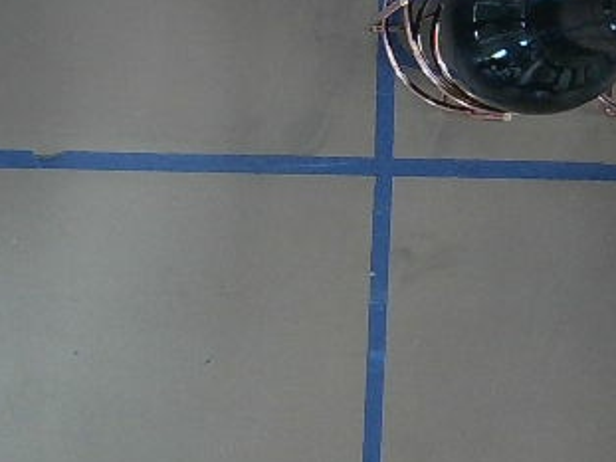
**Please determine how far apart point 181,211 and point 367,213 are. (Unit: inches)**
4.0

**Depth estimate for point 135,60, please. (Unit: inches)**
19.0

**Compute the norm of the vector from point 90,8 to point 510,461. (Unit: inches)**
13.4

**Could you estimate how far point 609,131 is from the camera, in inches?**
19.9

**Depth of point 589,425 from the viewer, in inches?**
20.8

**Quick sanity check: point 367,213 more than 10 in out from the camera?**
Yes.

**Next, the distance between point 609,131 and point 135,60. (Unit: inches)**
10.2

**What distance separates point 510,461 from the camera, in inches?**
20.8

